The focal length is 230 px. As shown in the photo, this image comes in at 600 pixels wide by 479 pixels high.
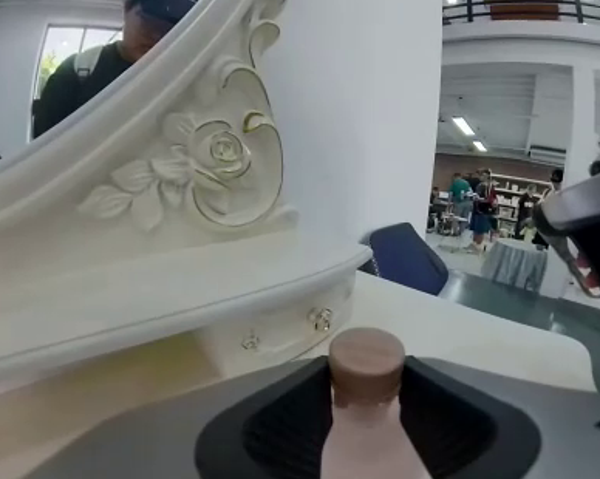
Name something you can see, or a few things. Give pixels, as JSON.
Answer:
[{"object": "small container", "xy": [367, 461]}]

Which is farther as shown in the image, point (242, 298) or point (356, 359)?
point (242, 298)

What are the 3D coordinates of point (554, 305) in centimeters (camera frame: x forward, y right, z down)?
(144.4, 254.3, 68.7)

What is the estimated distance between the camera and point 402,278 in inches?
20.07

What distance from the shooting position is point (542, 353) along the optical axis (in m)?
0.163

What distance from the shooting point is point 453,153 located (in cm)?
403.7

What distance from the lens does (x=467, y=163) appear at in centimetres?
389.9

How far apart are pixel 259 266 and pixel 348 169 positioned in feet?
0.997

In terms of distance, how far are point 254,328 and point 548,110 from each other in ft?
15.133

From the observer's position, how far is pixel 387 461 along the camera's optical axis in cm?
10.4

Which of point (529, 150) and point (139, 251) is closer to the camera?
point (139, 251)

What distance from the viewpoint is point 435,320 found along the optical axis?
26.2 centimetres

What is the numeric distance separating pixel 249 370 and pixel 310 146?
0.318 m

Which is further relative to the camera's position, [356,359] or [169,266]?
[169,266]

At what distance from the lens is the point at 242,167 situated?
251 millimetres

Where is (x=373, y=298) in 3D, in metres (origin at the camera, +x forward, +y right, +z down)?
(0.330, 0.108, 0.090)

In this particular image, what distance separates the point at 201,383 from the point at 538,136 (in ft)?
17.542

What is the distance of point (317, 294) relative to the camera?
21.4cm
